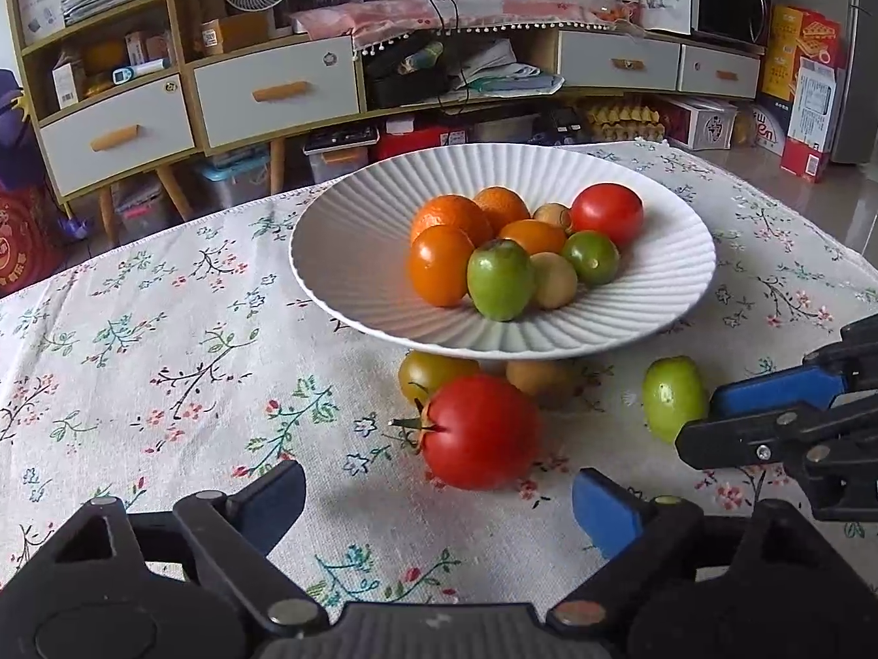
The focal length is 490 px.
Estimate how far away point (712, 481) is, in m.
0.159
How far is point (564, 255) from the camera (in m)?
0.220
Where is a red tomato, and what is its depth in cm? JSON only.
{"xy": [607, 207], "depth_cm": 22.2}
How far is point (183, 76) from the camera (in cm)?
82.0
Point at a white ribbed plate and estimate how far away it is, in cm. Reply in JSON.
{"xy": [349, 248], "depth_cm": 24.1}
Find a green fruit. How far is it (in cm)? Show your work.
Position in the image: (502, 281)
Edge pixels: (501, 239), (501, 320)
Apparent size = 320 - 239 = 81 px
Physical size ≈ 3.3 cm
Distance = focal length * physical size / apparent size = 490 * 3.3 / 81 = 20.0 cm
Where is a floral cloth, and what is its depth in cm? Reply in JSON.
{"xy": [175, 363], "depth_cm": 22.0}
